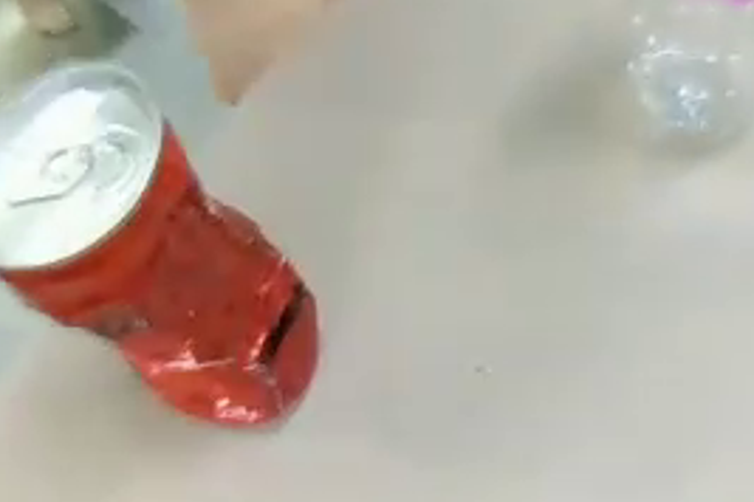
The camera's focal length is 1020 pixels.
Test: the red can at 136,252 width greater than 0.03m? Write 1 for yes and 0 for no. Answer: 1
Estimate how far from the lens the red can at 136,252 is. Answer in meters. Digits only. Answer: 0.206
